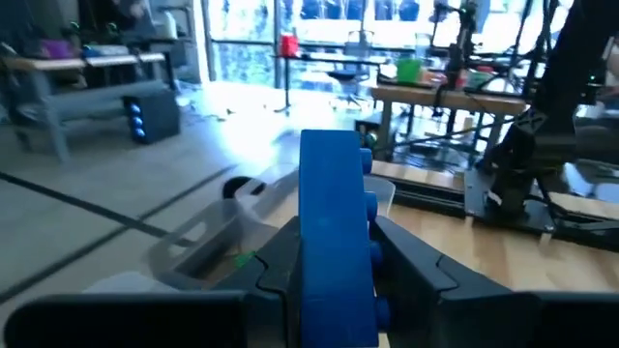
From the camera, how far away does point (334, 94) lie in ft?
15.276

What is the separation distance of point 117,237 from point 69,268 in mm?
286

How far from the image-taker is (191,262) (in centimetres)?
35.6

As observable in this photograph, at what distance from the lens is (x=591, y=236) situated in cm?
45.4

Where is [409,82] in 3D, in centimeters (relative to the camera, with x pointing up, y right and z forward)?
(55.2, 57.4, 182.8)

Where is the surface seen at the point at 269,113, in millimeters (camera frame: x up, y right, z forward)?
(899, -600, 4454)

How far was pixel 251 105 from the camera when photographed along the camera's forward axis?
4.768 metres

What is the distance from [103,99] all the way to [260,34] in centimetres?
260.4

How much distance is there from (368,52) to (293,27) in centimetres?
116.4

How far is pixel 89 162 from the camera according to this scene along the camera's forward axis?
2.777 m

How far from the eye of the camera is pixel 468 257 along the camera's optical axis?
0.430 meters

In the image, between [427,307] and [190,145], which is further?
[190,145]

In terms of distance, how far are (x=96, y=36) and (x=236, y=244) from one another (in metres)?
3.437

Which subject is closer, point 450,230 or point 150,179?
point 450,230

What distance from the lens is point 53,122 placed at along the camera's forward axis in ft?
8.638

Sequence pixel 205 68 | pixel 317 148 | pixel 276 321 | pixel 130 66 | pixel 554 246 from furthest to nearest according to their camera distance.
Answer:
pixel 205 68 → pixel 130 66 → pixel 554 246 → pixel 317 148 → pixel 276 321

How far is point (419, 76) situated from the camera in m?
1.806

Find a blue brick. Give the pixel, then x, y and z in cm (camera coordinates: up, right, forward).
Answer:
(337, 232), at (-1.5, 0.7, 8.7)
